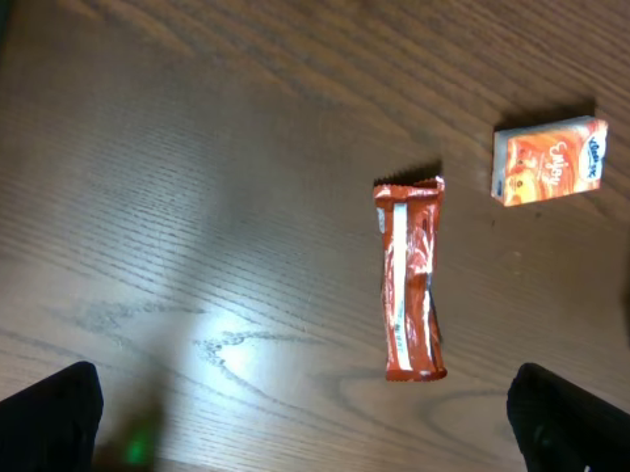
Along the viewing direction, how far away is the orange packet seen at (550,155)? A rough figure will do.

about 0.30 m

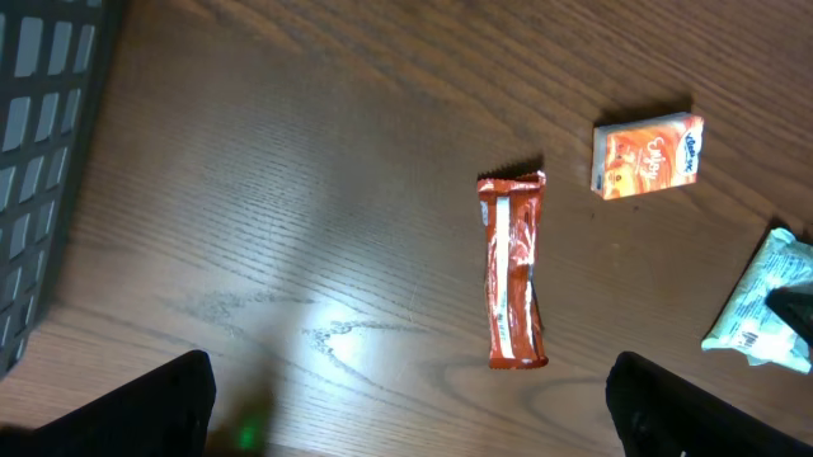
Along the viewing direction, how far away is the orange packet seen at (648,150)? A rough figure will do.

about 0.30 m

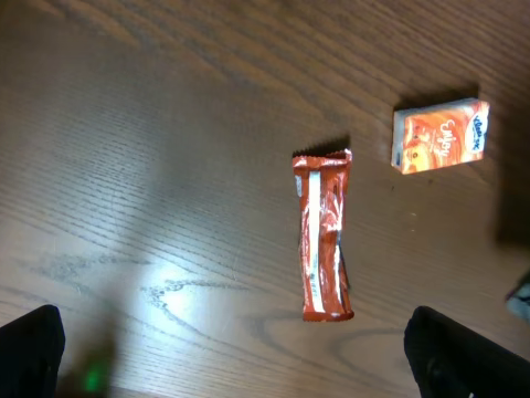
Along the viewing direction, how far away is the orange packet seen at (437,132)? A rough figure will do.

about 0.30 m

